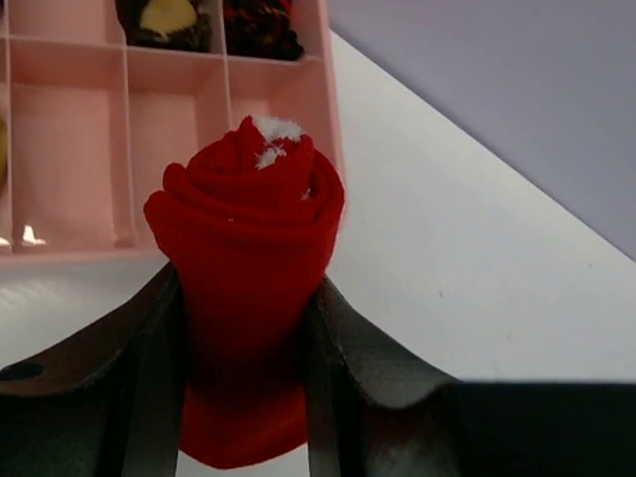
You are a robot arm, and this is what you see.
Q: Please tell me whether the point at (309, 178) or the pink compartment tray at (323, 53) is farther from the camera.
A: The pink compartment tray at (323, 53)
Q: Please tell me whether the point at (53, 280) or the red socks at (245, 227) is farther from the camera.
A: The point at (53, 280)
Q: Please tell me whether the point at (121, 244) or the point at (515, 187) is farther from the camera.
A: The point at (515, 187)
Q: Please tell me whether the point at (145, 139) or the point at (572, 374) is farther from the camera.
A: The point at (572, 374)
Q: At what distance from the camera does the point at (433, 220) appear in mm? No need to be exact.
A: 468 mm
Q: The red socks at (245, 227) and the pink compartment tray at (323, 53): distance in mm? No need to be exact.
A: 251 mm
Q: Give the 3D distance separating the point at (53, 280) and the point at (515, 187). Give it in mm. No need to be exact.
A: 405 mm
